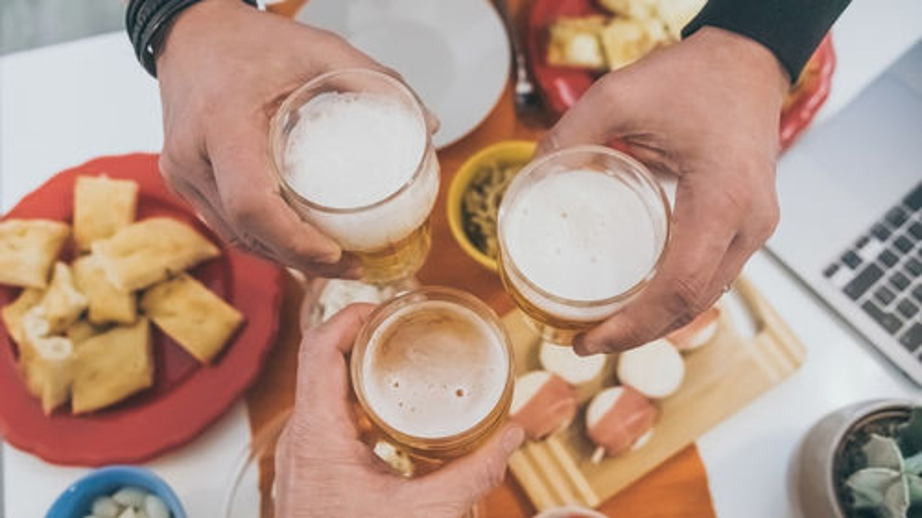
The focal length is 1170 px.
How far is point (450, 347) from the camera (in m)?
0.626
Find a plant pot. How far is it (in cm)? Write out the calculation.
Pixel: (830, 454)
Opposite edges: (795, 515), (873, 400)
Size in pixels = sqrt((873 - 795)^2 + (515 - 400)^2) = 139 px
Real size ≈ 8.3 cm
Depth = focal length * real size / size in pixels = 1170 * 8.3 / 139 = 69.9 cm
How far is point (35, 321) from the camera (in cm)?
74.1
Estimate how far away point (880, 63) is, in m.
0.860
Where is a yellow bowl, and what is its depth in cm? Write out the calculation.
Pixel: (465, 181)
Opposite edges: (458, 242), (504, 141)
Size in pixels = sqrt((504 - 458)^2 + (242 - 141)^2) = 111 px
Real size ≈ 7.4 cm
Depth = focal length * real size / size in pixels = 1170 * 7.4 / 111 = 78.0 cm
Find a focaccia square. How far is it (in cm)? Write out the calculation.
Pixel: (152, 253)
Opposite edges: (100, 260), (214, 246)
Size in pixels = sqrt((214 - 100)^2 + (260 - 246)^2) = 115 px
Real size ≈ 7.5 cm
Depth = focal length * real size / size in pixels = 1170 * 7.5 / 115 = 76.3 cm
